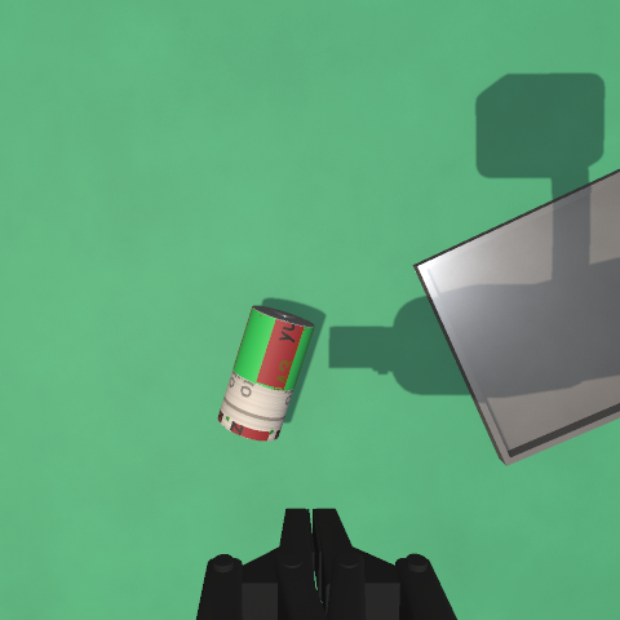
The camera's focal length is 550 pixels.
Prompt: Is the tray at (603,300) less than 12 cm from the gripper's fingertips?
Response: No.

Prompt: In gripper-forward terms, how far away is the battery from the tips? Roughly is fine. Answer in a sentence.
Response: In the gripper's forward direction, the gap from the tips to the battery measures 12 cm.

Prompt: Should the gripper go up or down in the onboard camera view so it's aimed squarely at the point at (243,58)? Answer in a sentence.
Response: As shown by the wrist cam, the gripper reaches the point at (243,58) in aim by moving up.

